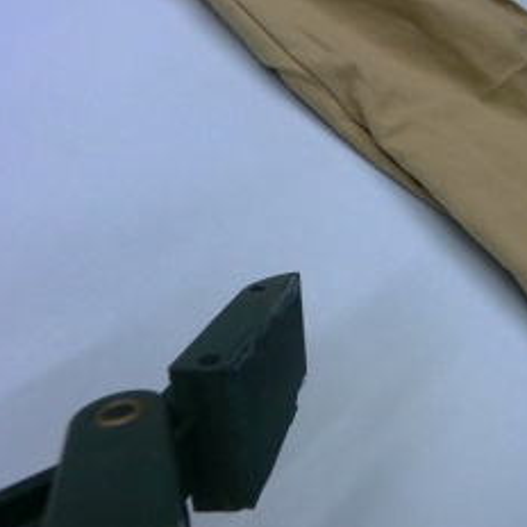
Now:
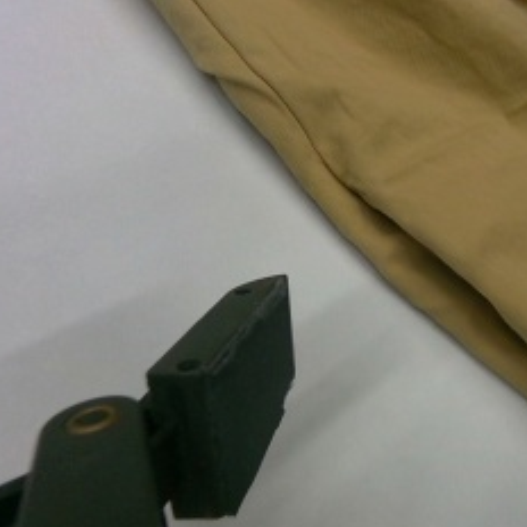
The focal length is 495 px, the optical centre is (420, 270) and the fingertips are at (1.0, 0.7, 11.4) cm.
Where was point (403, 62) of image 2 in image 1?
[403, 52]
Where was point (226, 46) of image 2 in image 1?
[272, 44]
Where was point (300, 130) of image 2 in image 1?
[334, 100]
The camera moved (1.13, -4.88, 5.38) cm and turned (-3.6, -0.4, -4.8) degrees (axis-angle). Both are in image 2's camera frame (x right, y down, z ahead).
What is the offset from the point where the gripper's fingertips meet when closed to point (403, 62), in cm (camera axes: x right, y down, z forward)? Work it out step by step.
Same point in image 1: (403, 52)
Lens distortion: small
With the camera's turn undone = (403, 52) rotated by (3.6, 0.4, 4.8) degrees = (426, 13)
Shift in y = 13 - 62 = -49 px
Pixels from centre = 13 - 270 = -257 px
Depth = (focal length × move down - pixels from centre × move ahead) / shift = (495 × (-4.88) - (-257) × 5.38) / (-49) = (-2415.6 - (-1382.66)) / (-49) = -1032.94 / (-49) = 21.1 cm
Right of the camera = (x - centre x) × depth / focal length = (403 - 420) × 21.1 / 495 = -0.7 cm
Down from the camera = (y - centre y) × depth / focal length = (62 - 270) × 21.1 / 495 = -8.9 cm
From the fingertips = (right, down, depth) - fingertips = (-0.7, -8.9, 21.1) - (1.0, 0.7, 11.4) = (-1.7, -9.6, 9.7) cm
Between the fingers? no
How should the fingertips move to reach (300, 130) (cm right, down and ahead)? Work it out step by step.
Same point in image 1: (334, 100)
Lens distortion: small
With the camera's turn undone = (334, 100) rotated by (3.6, 0.4, 4.8) degrees = (352, 58)
Shift in y = 58 - 130 = -72 px
Pixels from centre = 58 - 270 = -212 px
Depth = (focal length × move down - pixels from centre × move ahead) / shift = (495 × (-4.88) - (-212) × 5.38) / (-72) = (-2415.6 - (-1140.56)) / (-72) = -1275.04 / (-72) = 17.7 cm
Right of the camera = (x - centre x) × depth / focal length = (300 - 420) × 17.7 / 495 = -4.3 cm
Down from the camera = (y - centre y) × depth / focal length = (130 - 270) × 17.7 / 495 = -5.0 cm
From the fingertips = (right, down, depth) - fingertips = (-4.3, -5.0, 17.7) - (1.0, 0.7, 11.4) = (-5.3, -5.7, 6.3) cm
Between the fingers? no
